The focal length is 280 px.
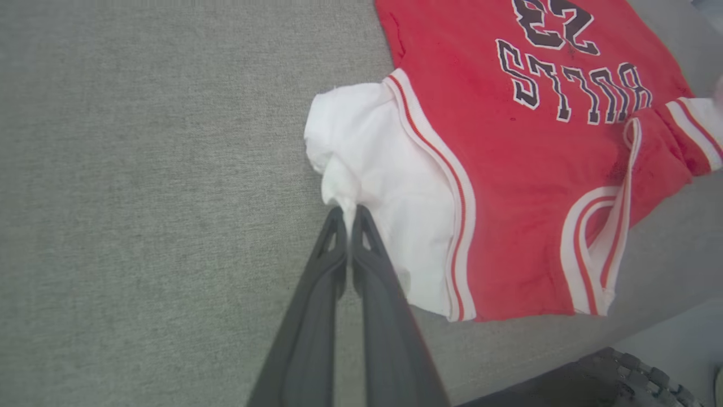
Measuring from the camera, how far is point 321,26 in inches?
8.07

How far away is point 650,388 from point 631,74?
0.433 metres

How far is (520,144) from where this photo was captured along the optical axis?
20.3cm

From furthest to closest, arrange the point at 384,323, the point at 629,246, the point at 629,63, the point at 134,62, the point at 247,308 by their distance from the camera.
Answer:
the point at 629,63 > the point at 629,246 > the point at 134,62 > the point at 247,308 > the point at 384,323

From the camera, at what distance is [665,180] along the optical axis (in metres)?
0.203

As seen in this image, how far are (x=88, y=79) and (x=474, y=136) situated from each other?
25.3 centimetres

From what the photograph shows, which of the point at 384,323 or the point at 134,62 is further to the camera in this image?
the point at 134,62

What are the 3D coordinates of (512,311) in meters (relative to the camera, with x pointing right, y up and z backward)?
(0.092, -0.070, -0.163)

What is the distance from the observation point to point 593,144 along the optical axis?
218mm

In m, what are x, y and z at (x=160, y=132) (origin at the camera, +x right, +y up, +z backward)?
(-0.116, 0.037, -0.158)

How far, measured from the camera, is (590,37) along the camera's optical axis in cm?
26.6

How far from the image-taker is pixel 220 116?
0.547 ft

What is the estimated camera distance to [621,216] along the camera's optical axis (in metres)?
0.181

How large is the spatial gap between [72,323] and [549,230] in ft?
0.909

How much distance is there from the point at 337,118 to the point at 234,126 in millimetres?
63

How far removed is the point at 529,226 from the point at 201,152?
0.211 m

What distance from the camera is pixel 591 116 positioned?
0.738 feet

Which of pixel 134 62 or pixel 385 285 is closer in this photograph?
pixel 385 285

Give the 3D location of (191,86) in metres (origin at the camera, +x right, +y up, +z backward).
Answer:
(-0.106, 0.068, -0.170)

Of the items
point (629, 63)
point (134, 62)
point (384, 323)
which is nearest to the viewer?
point (384, 323)

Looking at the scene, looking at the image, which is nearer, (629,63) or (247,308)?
(247,308)

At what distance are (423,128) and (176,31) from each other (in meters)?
0.180

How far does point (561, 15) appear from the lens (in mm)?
270
